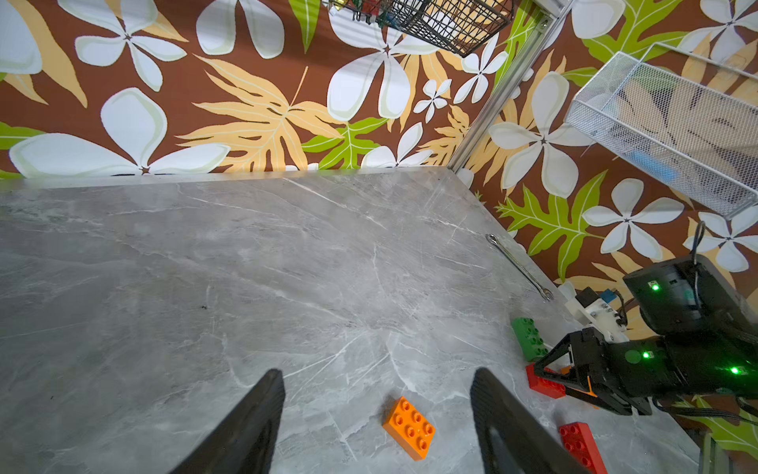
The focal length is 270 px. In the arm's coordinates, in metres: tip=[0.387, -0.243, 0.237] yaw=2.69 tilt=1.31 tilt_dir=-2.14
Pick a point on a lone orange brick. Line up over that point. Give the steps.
Lone orange brick: at (410, 427)
Going straight down, the gripper lands: below the picture
Gap right in the picture ≈ 0.121 m
Gap up in the picture ≈ 0.040 m
Picture right, in the arm's axes = (cos(yaw), sin(yaw)) = (cos(2.69), sin(2.69)) = (-0.900, 0.436)
Picture up, in the arm's axes = (-sin(yaw), cos(yaw)) = (-0.436, -0.900)
Move = gap right × picture right + gap up × picture up = 0.121 × (-0.900, 0.436) + 0.040 × (-0.436, -0.900) = (-0.126, 0.017) m
Goal = tip + move = (0.387, -0.243) + (-0.126, 0.017) = (0.261, -0.226) m
Length of the move = √((-0.126)² + 0.017²) = 0.127 m
Already lined up (within 0.02 m)? 0.127 ≥ 0.02, so no
